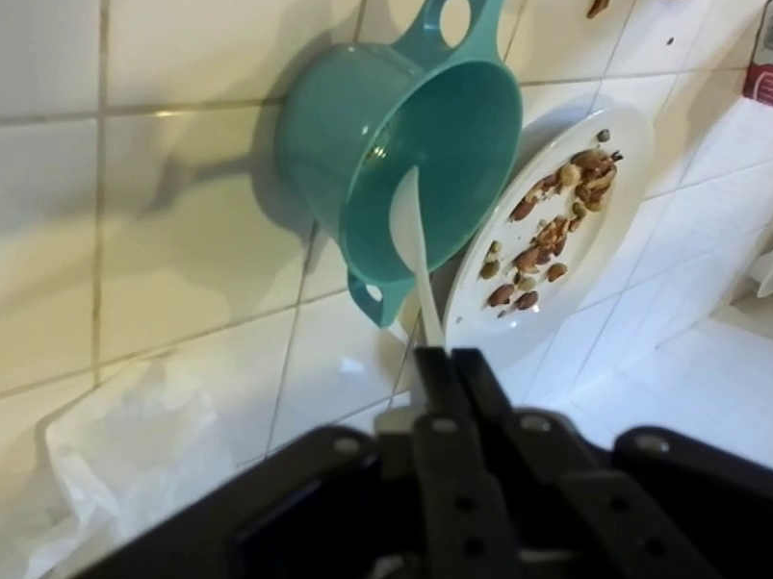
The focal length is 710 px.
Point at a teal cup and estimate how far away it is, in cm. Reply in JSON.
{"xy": [322, 149], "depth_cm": 26.0}
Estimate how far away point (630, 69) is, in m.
0.464
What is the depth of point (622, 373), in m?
0.883
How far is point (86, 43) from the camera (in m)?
0.222
